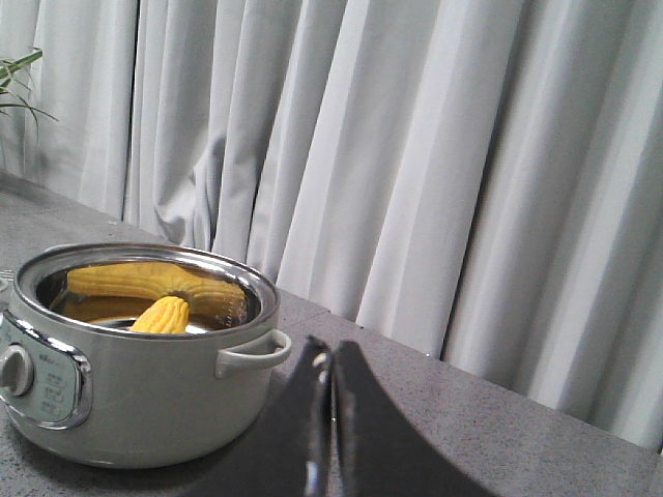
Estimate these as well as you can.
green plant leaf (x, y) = [23, 62]
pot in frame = yes
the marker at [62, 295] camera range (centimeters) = no marker in view
